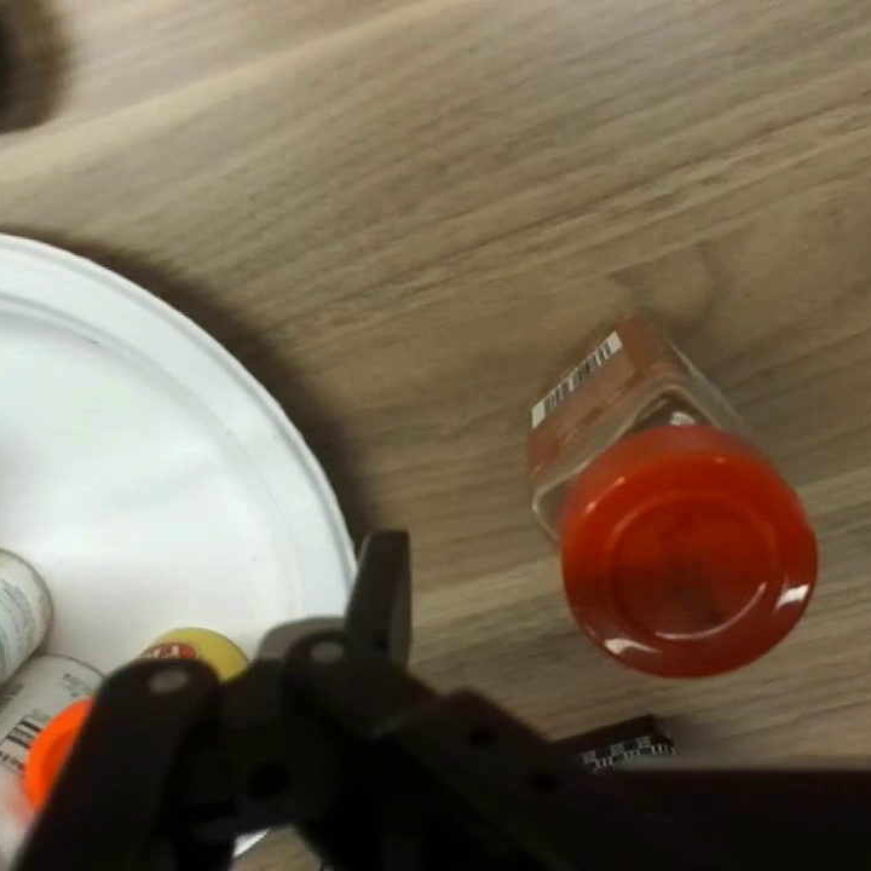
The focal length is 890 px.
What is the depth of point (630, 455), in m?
0.154
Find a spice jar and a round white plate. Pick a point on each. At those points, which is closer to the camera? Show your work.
Spice jar: pixel (664, 503), depth ≈ 14.8 cm
Round white plate: pixel (116, 461), depth ≈ 26.8 cm
Compare the depths: 14.8 < 26.8
Closer to the camera: spice jar
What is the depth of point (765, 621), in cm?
15.4
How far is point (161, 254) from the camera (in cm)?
24.8
